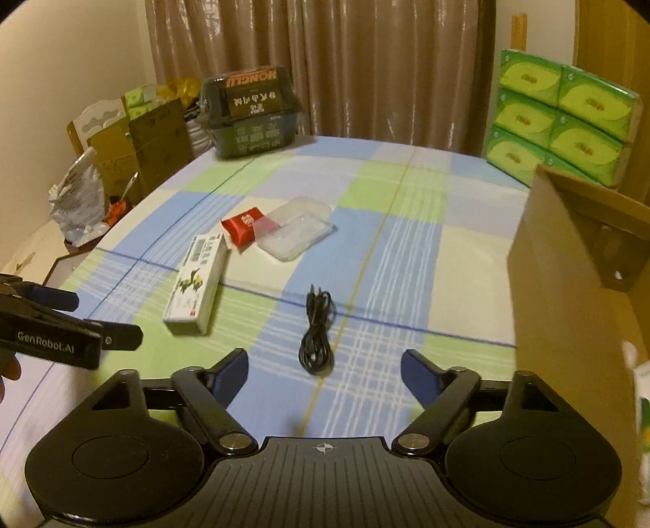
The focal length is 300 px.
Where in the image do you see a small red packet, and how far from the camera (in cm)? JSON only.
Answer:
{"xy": [244, 224], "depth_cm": 34.3}

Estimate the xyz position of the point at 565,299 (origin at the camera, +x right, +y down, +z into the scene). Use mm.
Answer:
(153, 11, 148)

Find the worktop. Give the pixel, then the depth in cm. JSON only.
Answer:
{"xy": [406, 252], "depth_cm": 32.5}

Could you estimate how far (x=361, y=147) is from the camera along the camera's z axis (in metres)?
0.548

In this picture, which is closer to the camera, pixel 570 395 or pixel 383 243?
pixel 570 395

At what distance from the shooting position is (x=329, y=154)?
524 millimetres

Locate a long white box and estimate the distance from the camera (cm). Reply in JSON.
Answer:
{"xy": [196, 286], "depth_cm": 26.9}

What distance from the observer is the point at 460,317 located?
25.8cm

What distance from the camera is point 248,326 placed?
26.6 cm

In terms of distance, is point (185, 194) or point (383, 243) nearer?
point (383, 243)

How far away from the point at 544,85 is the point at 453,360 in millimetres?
453

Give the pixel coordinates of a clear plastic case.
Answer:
(295, 232)

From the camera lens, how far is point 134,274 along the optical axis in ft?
1.066

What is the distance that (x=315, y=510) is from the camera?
3.9 centimetres

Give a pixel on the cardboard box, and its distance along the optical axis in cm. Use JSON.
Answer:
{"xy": [569, 293], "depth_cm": 14.4}

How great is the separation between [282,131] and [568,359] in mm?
566

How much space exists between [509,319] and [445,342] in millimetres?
75

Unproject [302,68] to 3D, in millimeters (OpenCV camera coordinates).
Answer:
(-95, -944, 1110)

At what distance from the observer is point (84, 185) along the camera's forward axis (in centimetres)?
78.7

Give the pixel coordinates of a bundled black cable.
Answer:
[318, 333]

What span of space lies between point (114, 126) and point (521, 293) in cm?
125.1

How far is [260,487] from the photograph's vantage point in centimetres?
4.4

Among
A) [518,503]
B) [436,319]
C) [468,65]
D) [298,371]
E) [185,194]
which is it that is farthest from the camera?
[468,65]
